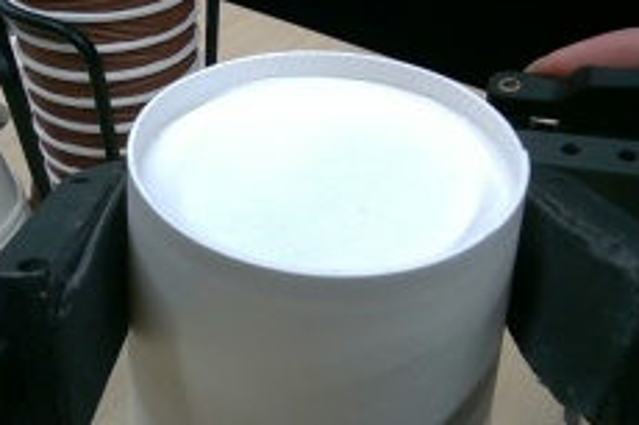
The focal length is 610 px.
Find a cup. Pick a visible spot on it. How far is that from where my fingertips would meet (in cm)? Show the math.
Where the fingertips would meet: pixel (315, 199), depth ~ 11.4 cm
Cup: pixel (332, 170), depth ~ 8.7 cm
Forward = object depth - fingertip depth = 8.7 - 11.4 = -2.7 cm
Right of the fingertips ~ 0.0 cm
Down from the fingertips ~ -0.6 cm
Straight-line distance = sqrt(forward**2 + right**2 + down**2) = sqrt((-2.7)**2 + 0.0**2 + (-0.6)**2) = 2.8 cm
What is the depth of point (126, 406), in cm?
25.0
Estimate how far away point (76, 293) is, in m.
0.073
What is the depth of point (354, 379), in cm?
7.4
